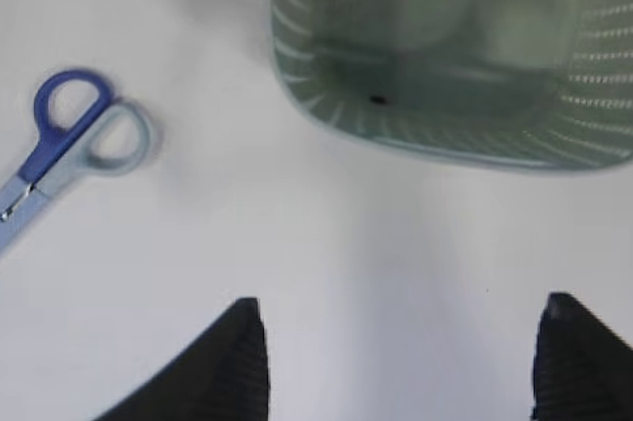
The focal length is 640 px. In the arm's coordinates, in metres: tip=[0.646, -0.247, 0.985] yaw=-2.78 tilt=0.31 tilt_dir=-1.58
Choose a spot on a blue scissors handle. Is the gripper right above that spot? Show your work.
Blue scissors handle: pixel (55, 139)
Spot straight below the gripper: (346, 178)
Error right in the picture ≈ -0.126 m
Error up in the picture ≈ 0.021 m
Picture right, in the arm's axes = (cos(yaw), sin(yaw)) = (cos(-2.78), sin(-2.78)) = (-0.935, -0.354)
Picture up, in the arm's axes = (-sin(yaw), cos(yaw)) = (0.354, -0.935)
Move = error right × picture right + error up × picture up = -0.126 × (-0.935, -0.354) + 0.021 × (0.354, -0.935) = (0.125, 0.025) m
Goal = tip + move = (0.646, -0.247) + (0.125, 0.025) = (0.771, -0.222) m
Length of the move = √(0.125² + 0.025²) = 0.127 m
Lined up (within 0.02 m)? 0.127 ≥ 0.02, so no
